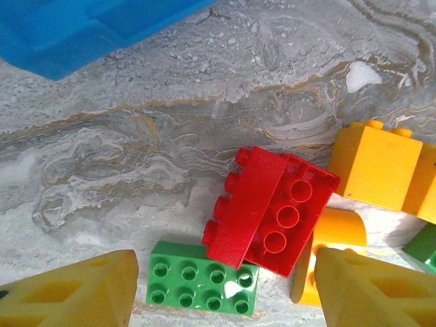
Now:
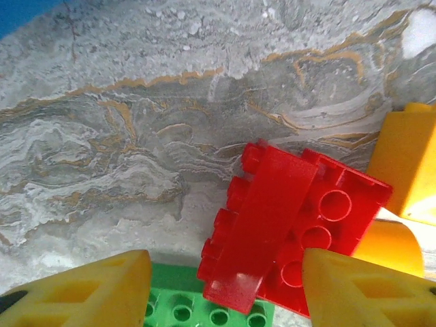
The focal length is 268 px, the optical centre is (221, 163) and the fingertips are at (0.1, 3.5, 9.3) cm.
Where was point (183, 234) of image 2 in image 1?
[189, 218]
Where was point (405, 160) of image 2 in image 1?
[349, 160]
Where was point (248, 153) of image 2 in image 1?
[241, 152]
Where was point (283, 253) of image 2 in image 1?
[264, 226]
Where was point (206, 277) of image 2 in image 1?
[208, 244]
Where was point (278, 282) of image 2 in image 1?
[261, 249]
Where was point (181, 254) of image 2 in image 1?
[187, 234]
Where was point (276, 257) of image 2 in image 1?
[259, 229]
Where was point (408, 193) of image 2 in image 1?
[348, 180]
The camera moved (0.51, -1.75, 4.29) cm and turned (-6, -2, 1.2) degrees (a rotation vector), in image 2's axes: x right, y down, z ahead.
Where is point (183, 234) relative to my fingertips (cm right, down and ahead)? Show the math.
In image 1: (189, 218)
Lens distortion: small
Without the rotation = (189, 218) rotated by (6, 2, -1.2) degrees = (200, 190)
Shift in y = 190 − 234 = -44 px
Pixels from centre = 190 − 163 = 27 px
Depth = (focal length × move down − pixels from centre × move ahead) ÷ shift = (268 × (-1.75) − 27 × 4.29) ÷ (-44) = (-469 − 115.83) ÷ (-44) = -584.83 ÷ (-44) = 13.3 cm
Right of the camera = (x − centre x) × depth ÷ focal length = (183 − 221) × 13.3 ÷ 268 = -1.9 cm
Down from the camera = (y − centre y) × depth ÷ focal length = (234 − 163) × 13.3 ÷ 268 = 3.5 cm
Offset = (right, down, depth) − fingertips = (-1.9, 3.5, 13.3) − (0.1, 3.5, 9.3) = (-2.0, 0.0, 4.0) cm
Between the fingers? no
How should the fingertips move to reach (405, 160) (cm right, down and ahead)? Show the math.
In image 1: (349, 160)
Lens distortion: small
Without the rotation = (349, 160) rotated by (6, 2, -1.2) degrees = (361, 129)
Shift in x = 361 − 405 = -44 px
Pixels from centre = 361 − 221 = 140 px
Depth = (focal length × move right − pixels from centre × move ahead) ÷ shift = (268 × 0.51 − 140 × 4.29) ÷ (-44) = (136.68 − 600.6) ÷ (-44) = -463.92 ÷ (-44) = 10.5 cm
Right of the camera = (x − centre x) × depth ÷ focal length = (405 − 221) × 10.5 ÷ 268 = 7.2 cm
Down from the camera = (y − centre y) × depth ÷ focal length = (160 − 163) × 10.5 ÷ 268 = -0.1 cm
Offset = (right, down, depth) − fingertips = (7.2, -0.1, 10.5) − (0.1, 3.5, 9.3) = (7.1, -3.6, 1.2) cm
Between the fingers? no
